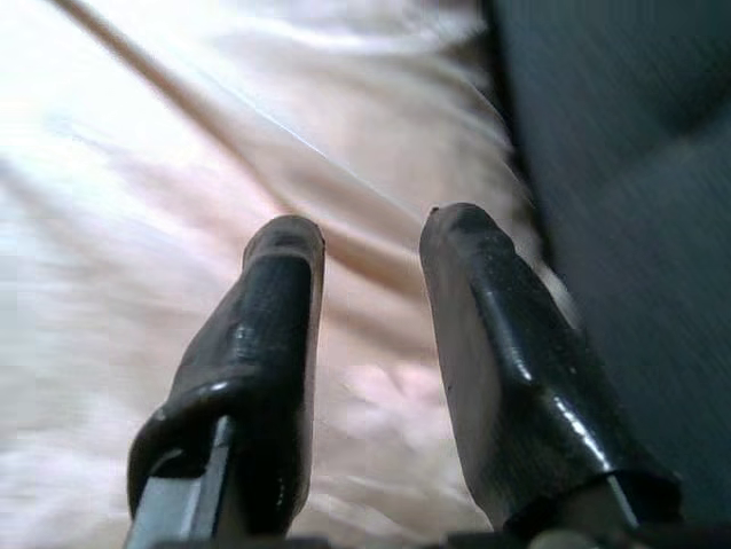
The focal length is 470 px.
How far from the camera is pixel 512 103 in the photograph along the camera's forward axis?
295 mm

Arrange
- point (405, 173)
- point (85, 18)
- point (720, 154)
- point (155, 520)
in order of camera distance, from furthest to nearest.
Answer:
point (405, 173)
point (85, 18)
point (720, 154)
point (155, 520)

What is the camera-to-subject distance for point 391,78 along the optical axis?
281mm

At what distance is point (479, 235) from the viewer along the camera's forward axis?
0.261 ft

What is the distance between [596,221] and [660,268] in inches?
1.78

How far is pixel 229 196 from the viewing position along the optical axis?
0.722 ft

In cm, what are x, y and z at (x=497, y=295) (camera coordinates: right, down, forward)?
(1.8, 0.3, 6.5)

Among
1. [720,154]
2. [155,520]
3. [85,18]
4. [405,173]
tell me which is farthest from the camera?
[405,173]

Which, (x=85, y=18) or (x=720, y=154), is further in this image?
(x=85, y=18)

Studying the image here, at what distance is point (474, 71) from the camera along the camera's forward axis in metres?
0.319

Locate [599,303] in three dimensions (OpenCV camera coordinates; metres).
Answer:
(0.115, 0.014, 0.227)

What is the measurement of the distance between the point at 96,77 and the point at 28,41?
0.096 ft

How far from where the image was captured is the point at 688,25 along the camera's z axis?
15.8 centimetres

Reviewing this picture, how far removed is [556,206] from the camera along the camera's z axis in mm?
258

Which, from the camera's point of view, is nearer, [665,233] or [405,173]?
[665,233]

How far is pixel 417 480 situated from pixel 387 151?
0.613 feet

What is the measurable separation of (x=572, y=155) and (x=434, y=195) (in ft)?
0.264

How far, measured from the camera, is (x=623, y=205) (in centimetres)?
20.2

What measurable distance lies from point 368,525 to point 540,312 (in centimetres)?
21.9

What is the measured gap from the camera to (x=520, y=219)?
0.299 m

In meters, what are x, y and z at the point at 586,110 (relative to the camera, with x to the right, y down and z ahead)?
(0.105, -0.078, 0.219)
